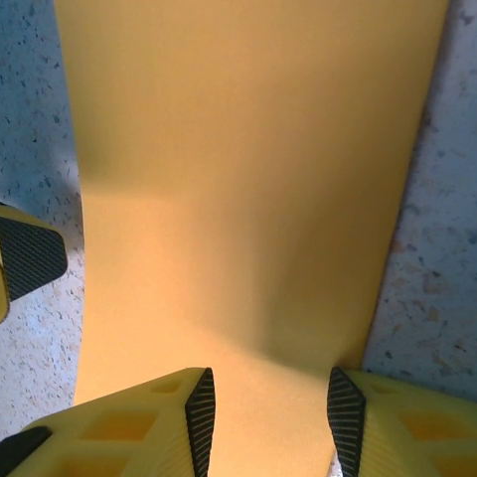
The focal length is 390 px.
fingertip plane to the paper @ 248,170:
0.8 inches
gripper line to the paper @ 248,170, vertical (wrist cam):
1.9 inches up
